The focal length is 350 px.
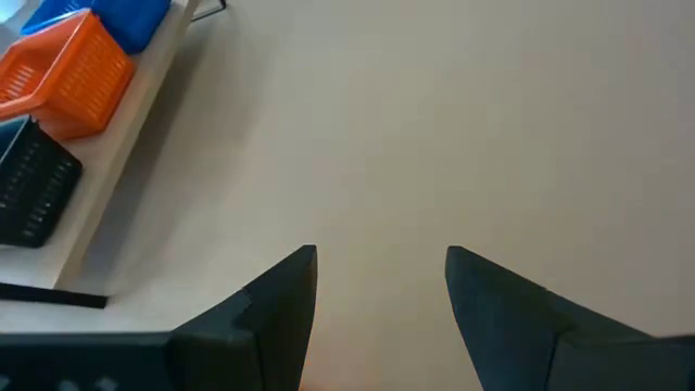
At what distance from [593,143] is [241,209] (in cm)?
28.2

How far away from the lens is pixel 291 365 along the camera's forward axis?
0.256ft

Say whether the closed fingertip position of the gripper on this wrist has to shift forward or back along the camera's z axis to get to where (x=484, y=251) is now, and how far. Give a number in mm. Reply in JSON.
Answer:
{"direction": "forward", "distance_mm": 114}

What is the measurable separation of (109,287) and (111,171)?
11.2cm

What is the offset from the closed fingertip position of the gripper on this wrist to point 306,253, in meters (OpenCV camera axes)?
(-0.022, -0.004, -0.011)

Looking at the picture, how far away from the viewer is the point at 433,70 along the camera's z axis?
1.035 feet

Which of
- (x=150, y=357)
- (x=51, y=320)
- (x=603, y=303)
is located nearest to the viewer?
(x=150, y=357)

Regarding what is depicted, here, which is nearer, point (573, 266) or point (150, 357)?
point (150, 357)

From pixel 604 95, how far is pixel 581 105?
0.016m

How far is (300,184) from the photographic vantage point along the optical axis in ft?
1.029

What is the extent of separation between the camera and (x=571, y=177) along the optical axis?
0.225m

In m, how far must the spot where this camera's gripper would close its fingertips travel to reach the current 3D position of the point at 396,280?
0.136

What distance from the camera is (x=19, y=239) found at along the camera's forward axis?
28.5cm

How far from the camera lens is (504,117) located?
0.264 metres

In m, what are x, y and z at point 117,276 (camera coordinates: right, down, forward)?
(-0.225, 0.075, 0.337)

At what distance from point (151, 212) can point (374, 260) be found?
9.91 inches

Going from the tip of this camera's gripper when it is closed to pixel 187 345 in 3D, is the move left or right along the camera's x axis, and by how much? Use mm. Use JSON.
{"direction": "left", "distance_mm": 28}

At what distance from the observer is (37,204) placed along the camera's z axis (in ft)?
0.983

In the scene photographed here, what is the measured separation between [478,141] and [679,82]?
128 mm

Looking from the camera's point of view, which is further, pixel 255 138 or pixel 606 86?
pixel 255 138

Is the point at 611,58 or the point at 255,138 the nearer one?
the point at 611,58

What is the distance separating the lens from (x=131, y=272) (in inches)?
13.10

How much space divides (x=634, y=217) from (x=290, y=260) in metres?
0.211

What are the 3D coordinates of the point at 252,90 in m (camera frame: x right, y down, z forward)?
(-0.113, -0.125, 0.404)

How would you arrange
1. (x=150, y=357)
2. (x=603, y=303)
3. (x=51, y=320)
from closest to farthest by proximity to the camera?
(x=150, y=357) < (x=603, y=303) < (x=51, y=320)

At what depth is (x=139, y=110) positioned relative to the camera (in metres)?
0.368

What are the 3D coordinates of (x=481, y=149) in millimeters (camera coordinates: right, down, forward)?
(97, -37, 259)
